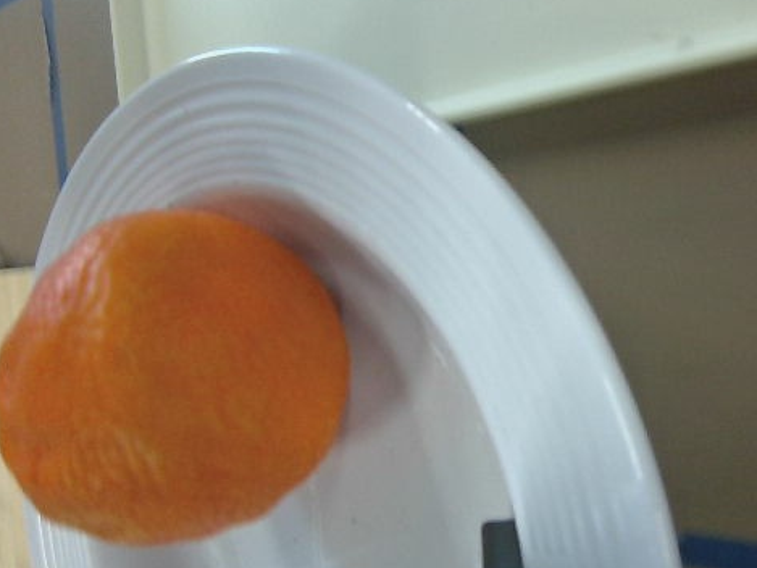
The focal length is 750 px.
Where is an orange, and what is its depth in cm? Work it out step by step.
Pixel: (171, 383)
Opposite edges: (171, 210), (171, 541)
Span in the image = 541 - 210 = 331 px
Physical span ≈ 7.0 cm
Depth = focal length × physical span / span in the image = 750 × 7.0 / 331 = 15.9 cm
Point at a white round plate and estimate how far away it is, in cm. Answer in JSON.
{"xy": [491, 410], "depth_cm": 13.0}
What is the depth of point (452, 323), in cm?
13.2
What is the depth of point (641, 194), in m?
0.204
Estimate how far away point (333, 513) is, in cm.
19.7
